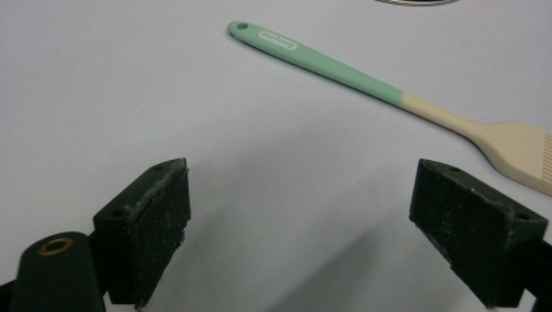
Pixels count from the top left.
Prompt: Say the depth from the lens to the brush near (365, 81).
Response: Its depth is about 15.8 cm.

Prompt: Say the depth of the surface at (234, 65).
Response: Its depth is about 16.4 cm.

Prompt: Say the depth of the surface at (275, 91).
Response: Its depth is about 15.7 cm.

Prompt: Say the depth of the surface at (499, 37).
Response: Its depth is about 18.5 cm.

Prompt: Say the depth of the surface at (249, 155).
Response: Its depth is about 13.8 cm.

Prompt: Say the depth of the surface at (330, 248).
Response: Its depth is about 12.3 cm.

